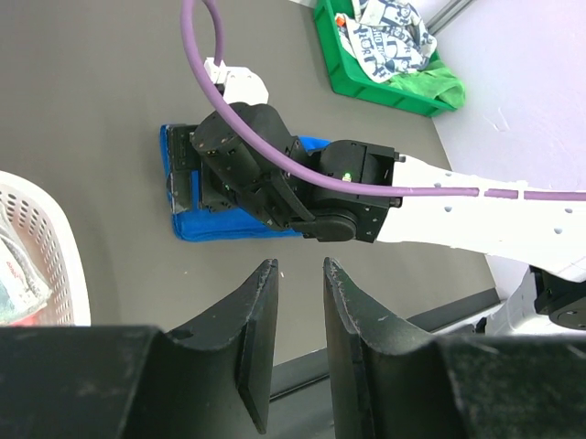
camera to pixel (226,133) distance pls
Answer in mm. Roughly is fine.
=> Roughly 276 mm from the viewpoint.
How far off is pixel (226,133) from pixel (136,74) (mm)? Roughly is fine.
=> It comes to 332 mm.
How much is the distance from pixel (504,192) to pixel (434,205) (mm)? Roughly is fine.
=> 58 mm or so.
How long would a straight line from pixel (551,209) to pixel (559,266) be (mm)? Roughly is fine.
=> Just about 55 mm.
camera to pixel (489,210) distance pls
Answer in mm. Roughly is fine.
=> Depth: 283 mm.
Checking: how far is pixel (551,209) from my camera right now (mm)? Roughly is fine.
=> Maybe 282 mm.
